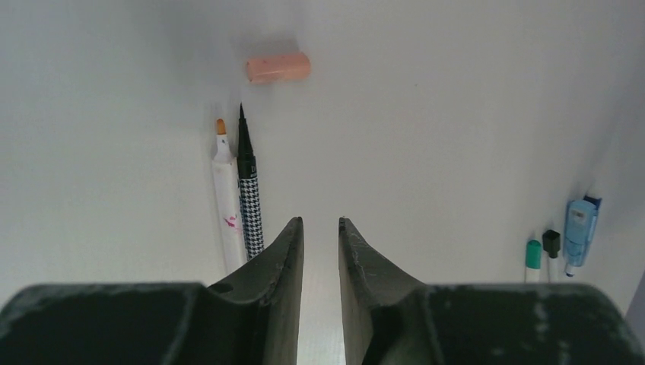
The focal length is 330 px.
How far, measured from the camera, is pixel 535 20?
24.4 centimetres

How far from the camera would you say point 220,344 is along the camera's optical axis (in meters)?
0.040

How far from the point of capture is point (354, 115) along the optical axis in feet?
0.650

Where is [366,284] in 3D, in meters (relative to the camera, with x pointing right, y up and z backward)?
(0.010, -0.023, -0.074)

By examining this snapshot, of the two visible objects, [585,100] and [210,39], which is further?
[585,100]

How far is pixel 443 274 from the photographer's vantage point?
11.28 inches

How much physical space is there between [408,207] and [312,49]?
13.1 centimetres

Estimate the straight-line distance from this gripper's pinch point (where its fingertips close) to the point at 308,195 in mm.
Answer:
52

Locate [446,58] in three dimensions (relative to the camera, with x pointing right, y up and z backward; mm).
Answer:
(81, 83, -216)

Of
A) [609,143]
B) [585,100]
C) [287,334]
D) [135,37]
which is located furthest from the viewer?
[609,143]

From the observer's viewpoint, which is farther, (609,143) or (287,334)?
(609,143)

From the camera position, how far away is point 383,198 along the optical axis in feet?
0.750

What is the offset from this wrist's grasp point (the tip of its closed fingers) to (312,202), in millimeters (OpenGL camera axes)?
(-5, 6, -54)

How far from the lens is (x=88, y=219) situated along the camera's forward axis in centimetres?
15.0

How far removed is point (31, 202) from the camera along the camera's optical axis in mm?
139

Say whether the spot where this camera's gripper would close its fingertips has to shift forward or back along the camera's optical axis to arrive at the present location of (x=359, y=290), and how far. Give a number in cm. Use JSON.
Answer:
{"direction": "back", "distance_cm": 8.0}

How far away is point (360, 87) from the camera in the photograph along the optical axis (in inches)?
7.62

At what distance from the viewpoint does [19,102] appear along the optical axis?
5.02 inches

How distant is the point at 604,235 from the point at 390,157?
384 mm

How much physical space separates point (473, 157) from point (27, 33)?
270 mm

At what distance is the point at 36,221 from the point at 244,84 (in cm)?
11.1

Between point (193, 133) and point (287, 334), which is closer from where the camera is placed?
point (287, 334)

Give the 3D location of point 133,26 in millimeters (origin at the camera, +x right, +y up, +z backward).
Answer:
(-80, 66, -136)

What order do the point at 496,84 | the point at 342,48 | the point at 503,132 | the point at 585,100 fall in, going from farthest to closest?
the point at 585,100
the point at 503,132
the point at 496,84
the point at 342,48

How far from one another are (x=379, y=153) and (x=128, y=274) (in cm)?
16.0

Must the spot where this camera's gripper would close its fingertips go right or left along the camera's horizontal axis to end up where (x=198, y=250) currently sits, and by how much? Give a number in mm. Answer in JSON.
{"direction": "left", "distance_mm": 67}
